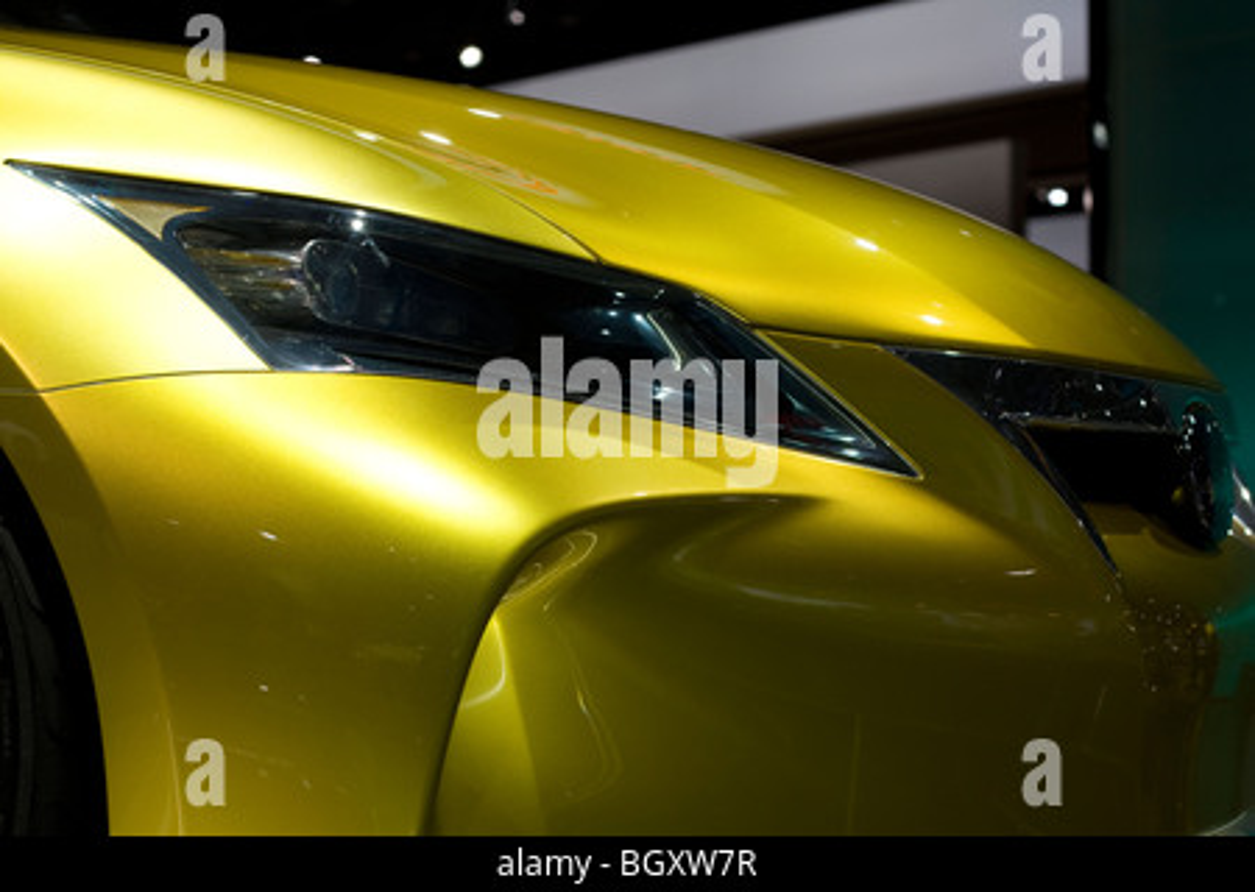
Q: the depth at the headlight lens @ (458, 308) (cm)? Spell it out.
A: One hundred sixty-two centimetres.
